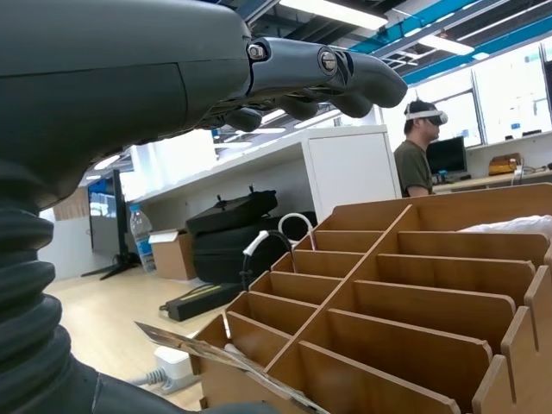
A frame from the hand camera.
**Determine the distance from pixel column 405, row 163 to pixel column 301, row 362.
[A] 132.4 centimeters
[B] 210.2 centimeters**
B

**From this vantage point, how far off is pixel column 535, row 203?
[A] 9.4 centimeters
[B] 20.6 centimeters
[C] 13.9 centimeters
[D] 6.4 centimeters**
B

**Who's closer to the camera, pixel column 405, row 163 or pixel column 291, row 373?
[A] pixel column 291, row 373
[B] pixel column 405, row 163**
A

